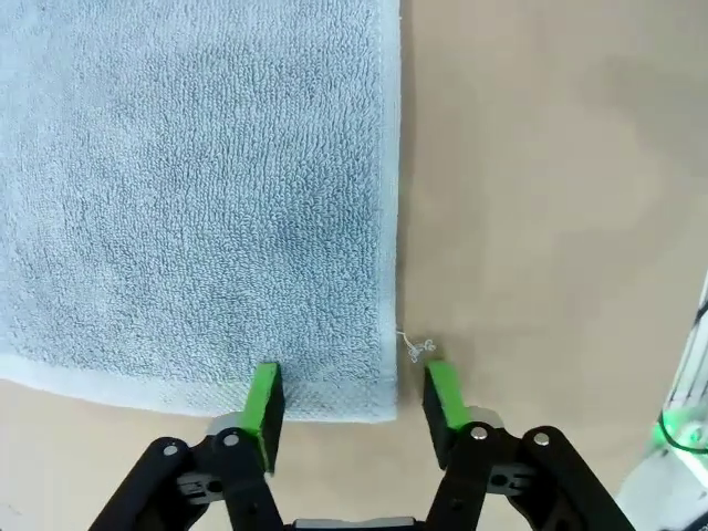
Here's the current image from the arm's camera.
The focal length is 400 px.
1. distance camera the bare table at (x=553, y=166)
It's 0.122 meters away.
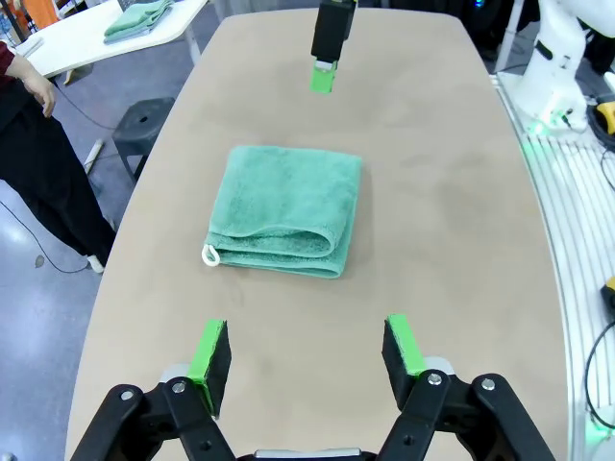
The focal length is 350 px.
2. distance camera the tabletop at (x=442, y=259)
It's 0.393 meters away.
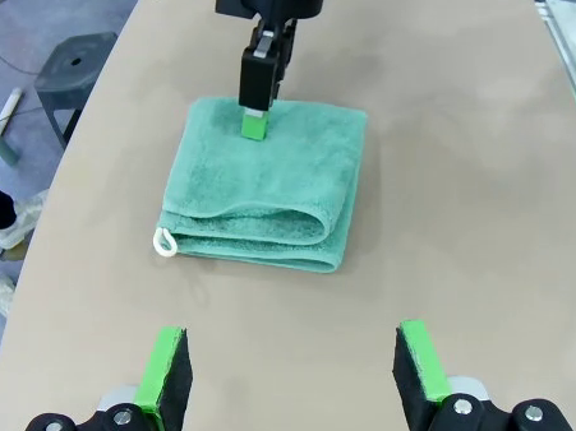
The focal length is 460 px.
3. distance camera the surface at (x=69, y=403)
It's 0.353 meters away.
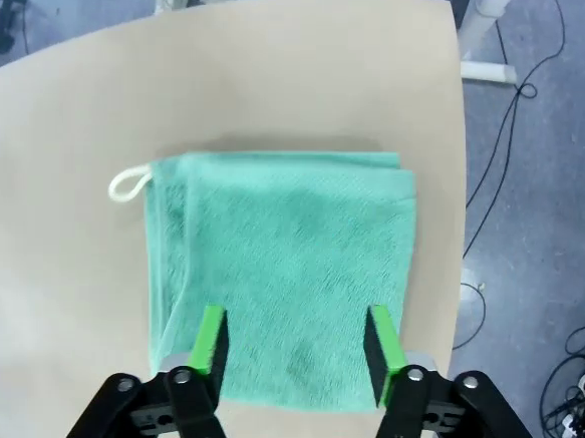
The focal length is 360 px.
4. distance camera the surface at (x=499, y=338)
It's 1.093 meters away.
